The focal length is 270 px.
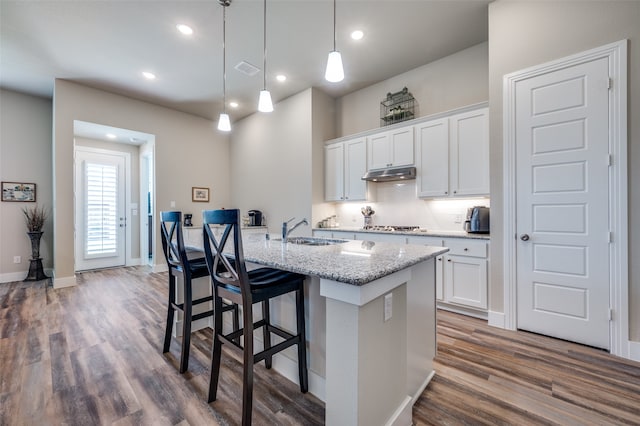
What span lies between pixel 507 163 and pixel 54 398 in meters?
3.90

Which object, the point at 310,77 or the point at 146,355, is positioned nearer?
the point at 146,355

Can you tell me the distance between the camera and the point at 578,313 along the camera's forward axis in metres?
2.31

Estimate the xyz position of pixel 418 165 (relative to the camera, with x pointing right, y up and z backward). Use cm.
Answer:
(130, 63, -361)

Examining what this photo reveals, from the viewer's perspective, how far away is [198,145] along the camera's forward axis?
5.75 metres

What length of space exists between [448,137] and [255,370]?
3.19 metres

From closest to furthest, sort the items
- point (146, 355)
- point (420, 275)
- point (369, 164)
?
point (420, 275) < point (146, 355) < point (369, 164)

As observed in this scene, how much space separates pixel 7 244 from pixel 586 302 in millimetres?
7708

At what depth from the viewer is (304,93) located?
15.1ft

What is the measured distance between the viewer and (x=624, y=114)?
2.12 m

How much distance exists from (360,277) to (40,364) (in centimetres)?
262

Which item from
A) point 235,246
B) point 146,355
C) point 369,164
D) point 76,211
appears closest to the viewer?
point 235,246

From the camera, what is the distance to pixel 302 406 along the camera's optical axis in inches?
63.5

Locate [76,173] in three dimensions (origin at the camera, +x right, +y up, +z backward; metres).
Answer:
(-4.60, 0.75, -5.18)

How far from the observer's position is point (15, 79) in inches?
164

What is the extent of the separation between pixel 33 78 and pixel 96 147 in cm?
149

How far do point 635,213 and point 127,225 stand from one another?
7459 millimetres

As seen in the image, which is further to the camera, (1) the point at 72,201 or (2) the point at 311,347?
(1) the point at 72,201

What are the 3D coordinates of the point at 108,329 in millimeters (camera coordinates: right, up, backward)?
(-2060, -1135, -2670)

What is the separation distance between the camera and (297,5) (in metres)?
2.75

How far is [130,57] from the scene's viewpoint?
3.60 m

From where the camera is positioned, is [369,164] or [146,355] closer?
[146,355]

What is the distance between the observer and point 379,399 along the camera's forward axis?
48.6 inches
